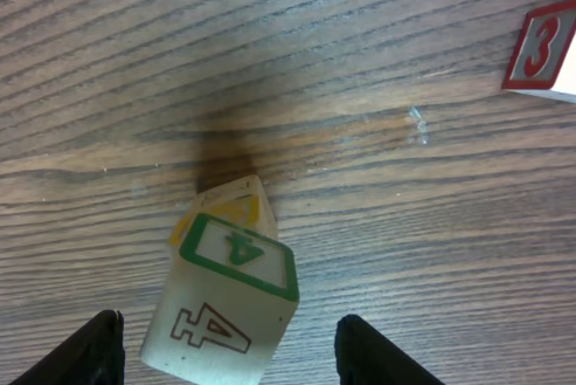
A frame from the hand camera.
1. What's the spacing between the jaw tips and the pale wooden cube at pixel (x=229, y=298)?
0.7 inches.
